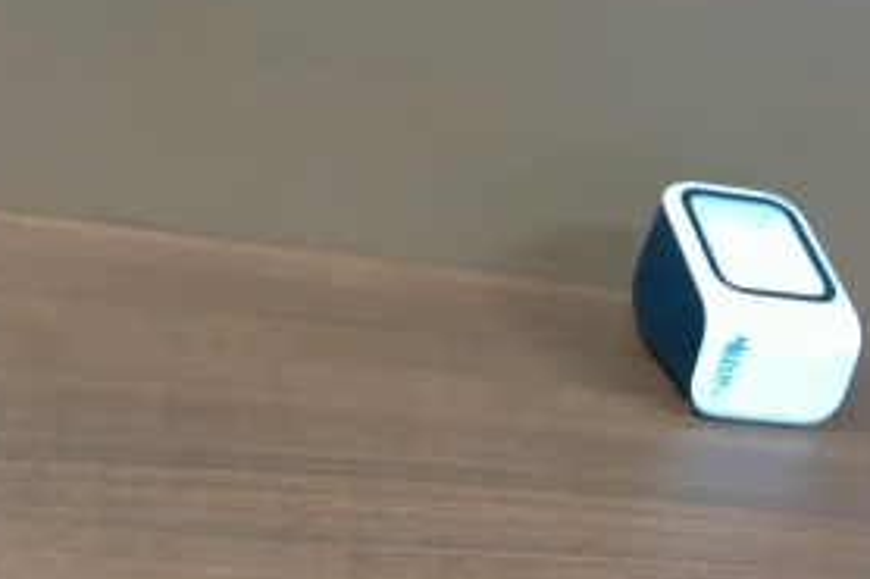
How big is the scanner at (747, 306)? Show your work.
Physical size ~ 11.5 cm
Opposite edges: (634, 292), (858, 320)
Size in pixels = sqrt((858 - 634)**2 + (320 - 292)**2) = 226 px
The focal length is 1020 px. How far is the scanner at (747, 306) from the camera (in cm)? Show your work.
Distance = focal length * physical size / size in pixels = 1020 * 11.5 / 226 = 51.9 cm
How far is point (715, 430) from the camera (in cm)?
51.8
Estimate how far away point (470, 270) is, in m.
0.643
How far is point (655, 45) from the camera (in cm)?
58.5
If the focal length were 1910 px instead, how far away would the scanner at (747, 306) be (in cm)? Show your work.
Distance = focal length * physical size / size in pixels = 1910 * 11.5 / 226 = 97.2 cm
